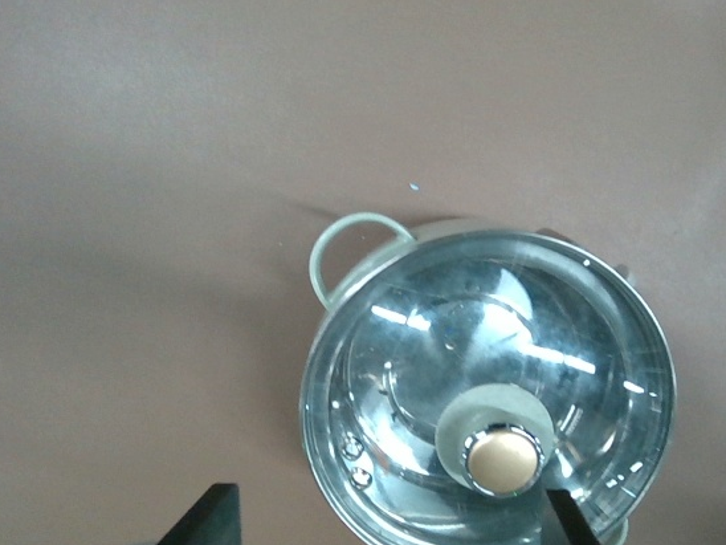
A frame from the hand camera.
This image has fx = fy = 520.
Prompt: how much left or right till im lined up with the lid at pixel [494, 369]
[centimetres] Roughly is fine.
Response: Right by 7 cm.

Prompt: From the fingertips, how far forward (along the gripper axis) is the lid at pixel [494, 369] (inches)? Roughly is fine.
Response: Approx. 10 in.

